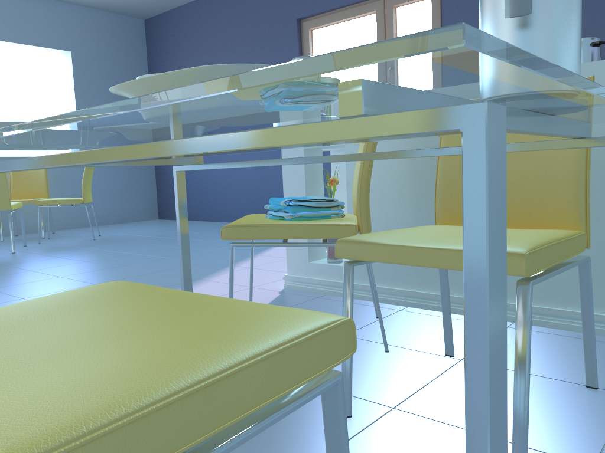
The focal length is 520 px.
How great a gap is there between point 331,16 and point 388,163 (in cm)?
325

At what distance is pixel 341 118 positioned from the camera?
36 cm

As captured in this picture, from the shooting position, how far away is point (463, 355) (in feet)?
4.72

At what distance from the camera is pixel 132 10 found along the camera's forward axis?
6.15 meters

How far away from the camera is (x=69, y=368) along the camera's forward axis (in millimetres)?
401

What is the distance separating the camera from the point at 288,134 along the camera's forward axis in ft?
1.30

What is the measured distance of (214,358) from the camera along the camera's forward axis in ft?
1.30

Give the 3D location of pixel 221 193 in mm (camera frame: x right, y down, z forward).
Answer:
(-912, -371, 5923)

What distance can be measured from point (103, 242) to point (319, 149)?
111 inches

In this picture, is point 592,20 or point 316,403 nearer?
point 316,403

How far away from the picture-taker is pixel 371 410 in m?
1.13

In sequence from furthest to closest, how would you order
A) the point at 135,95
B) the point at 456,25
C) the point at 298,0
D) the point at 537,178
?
the point at 298,0
the point at 537,178
the point at 135,95
the point at 456,25

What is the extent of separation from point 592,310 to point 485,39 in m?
1.05

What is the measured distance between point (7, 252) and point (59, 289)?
1858 mm

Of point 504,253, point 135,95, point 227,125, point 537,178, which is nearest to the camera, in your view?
point 504,253

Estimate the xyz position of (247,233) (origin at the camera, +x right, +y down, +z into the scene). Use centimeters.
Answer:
(-15, 2, 147)

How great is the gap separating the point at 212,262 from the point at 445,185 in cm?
212

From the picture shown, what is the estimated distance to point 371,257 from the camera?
1.01 meters

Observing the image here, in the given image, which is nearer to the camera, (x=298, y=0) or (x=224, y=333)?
(x=224, y=333)

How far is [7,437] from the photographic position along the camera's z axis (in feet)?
0.97

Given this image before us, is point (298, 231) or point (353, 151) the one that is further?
point (353, 151)

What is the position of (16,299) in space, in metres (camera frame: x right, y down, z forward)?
(-1.30, 0.33, 2.39)

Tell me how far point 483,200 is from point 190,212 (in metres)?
6.20
